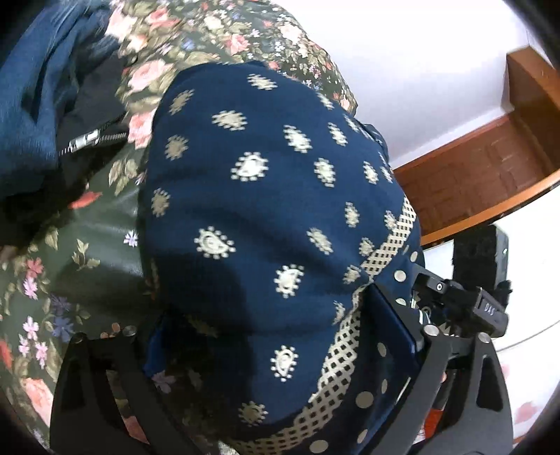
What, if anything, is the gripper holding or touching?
The gripper is touching a bunched-up navy fabric with a cream-coloured print.
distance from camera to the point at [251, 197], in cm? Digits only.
6.4
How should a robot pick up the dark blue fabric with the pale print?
Pinch a fold gently and lift slowly.
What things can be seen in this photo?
Patterned and plain fabric items, a floral cloth, a black gripper, and a brown wooden-looking object in the background.
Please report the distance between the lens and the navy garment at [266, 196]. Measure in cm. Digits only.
6.5
